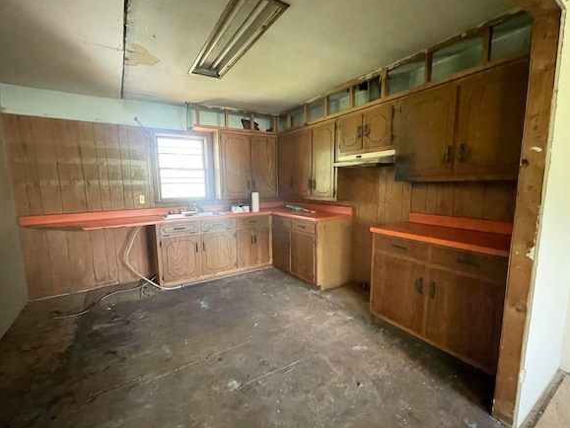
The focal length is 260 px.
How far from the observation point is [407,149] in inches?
95.4

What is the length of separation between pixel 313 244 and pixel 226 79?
2.12m

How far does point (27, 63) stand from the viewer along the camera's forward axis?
232cm

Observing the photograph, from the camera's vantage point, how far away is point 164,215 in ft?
11.9

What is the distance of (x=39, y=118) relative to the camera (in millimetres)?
2990

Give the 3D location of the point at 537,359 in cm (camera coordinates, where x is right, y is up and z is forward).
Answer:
(152, -88, 158)

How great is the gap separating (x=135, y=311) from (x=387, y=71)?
11.7 ft

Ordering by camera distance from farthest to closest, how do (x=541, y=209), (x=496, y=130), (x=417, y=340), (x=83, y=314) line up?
(x=83, y=314) → (x=417, y=340) → (x=496, y=130) → (x=541, y=209)

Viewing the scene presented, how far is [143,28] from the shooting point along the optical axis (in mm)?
1834

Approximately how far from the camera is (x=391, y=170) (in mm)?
2882

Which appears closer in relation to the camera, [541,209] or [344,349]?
[541,209]

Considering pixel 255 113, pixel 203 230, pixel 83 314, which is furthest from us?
pixel 255 113

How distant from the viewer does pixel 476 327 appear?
1.83 meters

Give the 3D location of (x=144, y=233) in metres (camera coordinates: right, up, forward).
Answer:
(-1.94, -0.27, 3.60)

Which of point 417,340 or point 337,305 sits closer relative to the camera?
point 417,340

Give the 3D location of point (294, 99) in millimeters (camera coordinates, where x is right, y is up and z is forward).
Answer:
(124, 1544, 3531)

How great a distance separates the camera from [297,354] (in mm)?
2070

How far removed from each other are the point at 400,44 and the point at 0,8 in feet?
8.86

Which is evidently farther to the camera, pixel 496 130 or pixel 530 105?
pixel 496 130

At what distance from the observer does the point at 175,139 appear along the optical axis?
12.5ft

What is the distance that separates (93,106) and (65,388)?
121 inches

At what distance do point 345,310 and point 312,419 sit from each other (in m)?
1.37

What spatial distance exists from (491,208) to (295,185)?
2400 millimetres
